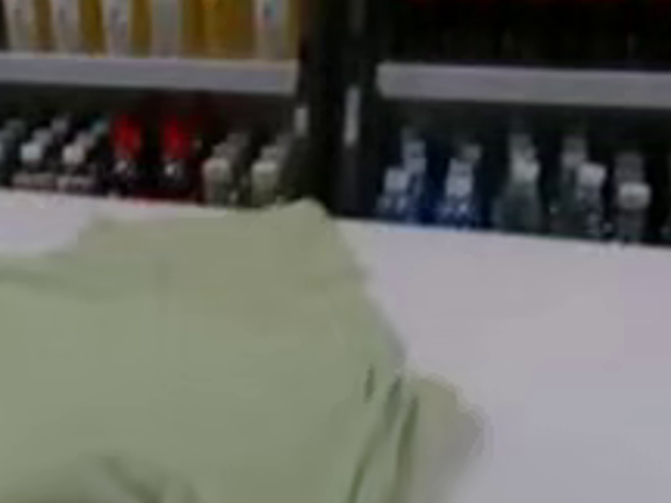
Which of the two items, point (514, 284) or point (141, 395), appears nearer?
point (141, 395)

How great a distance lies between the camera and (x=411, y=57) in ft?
4.581

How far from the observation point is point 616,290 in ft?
2.153

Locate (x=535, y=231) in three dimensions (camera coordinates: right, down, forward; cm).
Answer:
(26.1, -2.4, 147.0)

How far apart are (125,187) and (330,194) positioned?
1.033 ft

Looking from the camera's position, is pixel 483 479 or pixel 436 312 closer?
pixel 483 479

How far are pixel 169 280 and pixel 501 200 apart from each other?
889mm

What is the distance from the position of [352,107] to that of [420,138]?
291 mm

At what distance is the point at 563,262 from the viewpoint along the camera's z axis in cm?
68.2

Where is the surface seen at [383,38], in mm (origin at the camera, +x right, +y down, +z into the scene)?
(54, -270, 1383)

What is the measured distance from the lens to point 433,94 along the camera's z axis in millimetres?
1397

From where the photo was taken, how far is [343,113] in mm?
1372

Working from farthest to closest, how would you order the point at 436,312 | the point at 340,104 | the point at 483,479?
1. the point at 340,104
2. the point at 436,312
3. the point at 483,479

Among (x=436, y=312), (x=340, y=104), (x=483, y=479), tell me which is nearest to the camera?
(x=483, y=479)

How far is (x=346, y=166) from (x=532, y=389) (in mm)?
876

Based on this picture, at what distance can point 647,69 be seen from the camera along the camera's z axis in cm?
136.7

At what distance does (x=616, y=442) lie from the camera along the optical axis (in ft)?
1.679

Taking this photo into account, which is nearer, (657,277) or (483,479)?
(483,479)

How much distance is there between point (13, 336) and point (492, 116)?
1.178 meters

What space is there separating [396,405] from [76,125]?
1.266 metres

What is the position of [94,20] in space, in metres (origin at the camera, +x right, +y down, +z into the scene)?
(-0.343, -0.328, 1.458)

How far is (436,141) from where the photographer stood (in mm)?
1633

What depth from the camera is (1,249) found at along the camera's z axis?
0.670m
